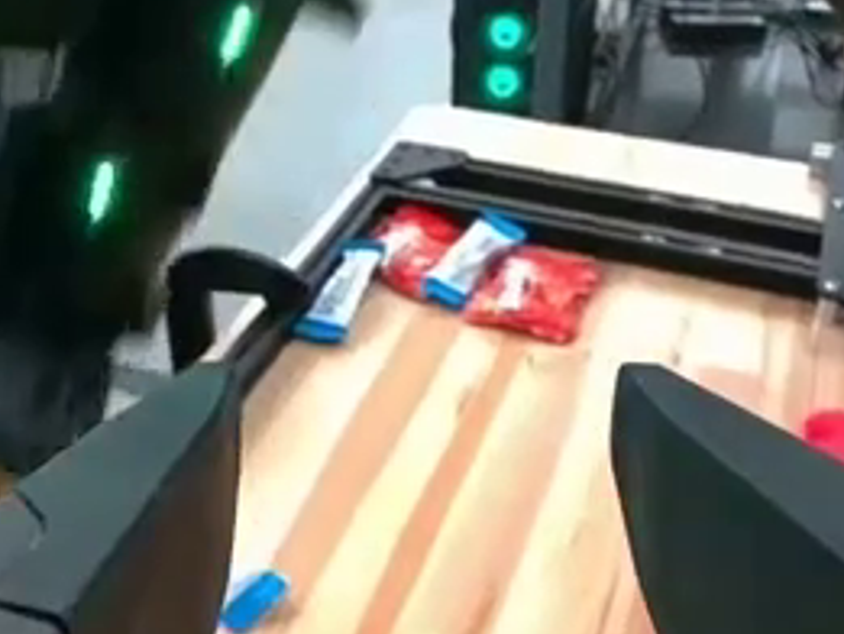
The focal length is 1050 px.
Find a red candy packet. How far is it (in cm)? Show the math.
Location: (535, 295)
Edge pixels: (486, 280), (587, 304)
Apparent span = sqrt((587 - 486)^2 + (304 - 280)^2) = 104 px
Actual span: about 6.8 cm
Depth = focal length * actual span / apparent span = 1050 * 6.8 / 104 = 68.7 cm
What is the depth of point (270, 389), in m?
0.63
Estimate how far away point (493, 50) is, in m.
2.25
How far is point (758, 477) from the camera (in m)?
0.08
